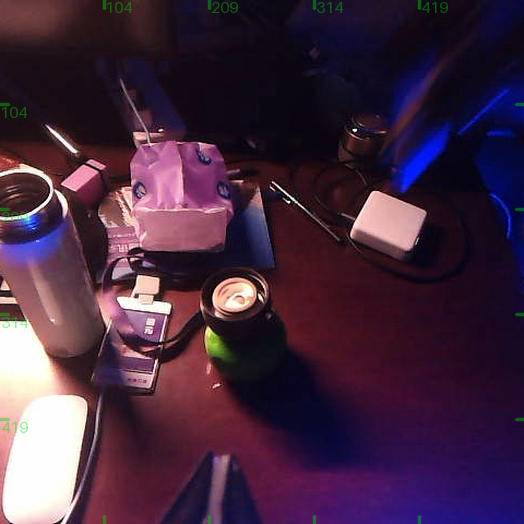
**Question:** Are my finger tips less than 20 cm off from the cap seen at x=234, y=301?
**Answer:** no

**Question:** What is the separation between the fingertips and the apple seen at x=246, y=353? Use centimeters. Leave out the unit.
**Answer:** 36.5

